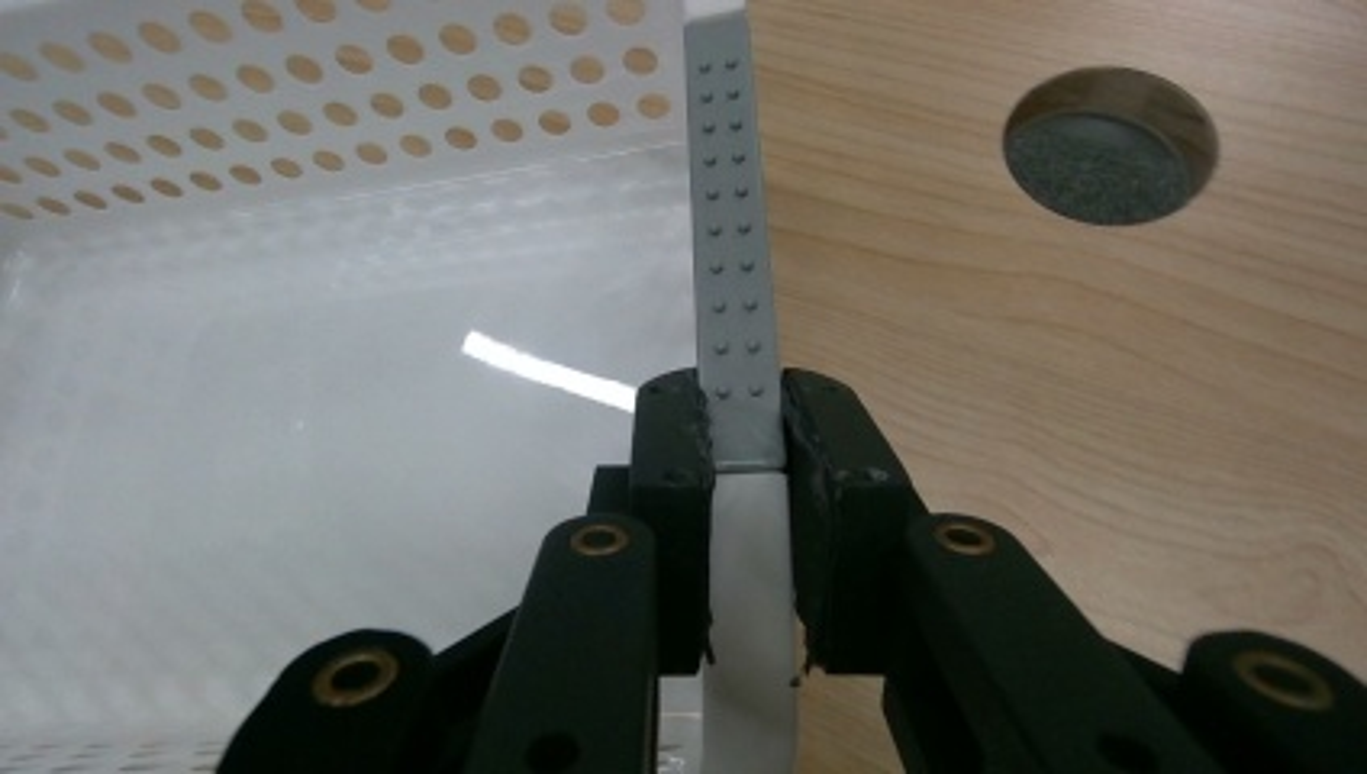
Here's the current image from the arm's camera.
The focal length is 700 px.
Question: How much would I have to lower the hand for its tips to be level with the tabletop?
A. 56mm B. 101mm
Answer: A

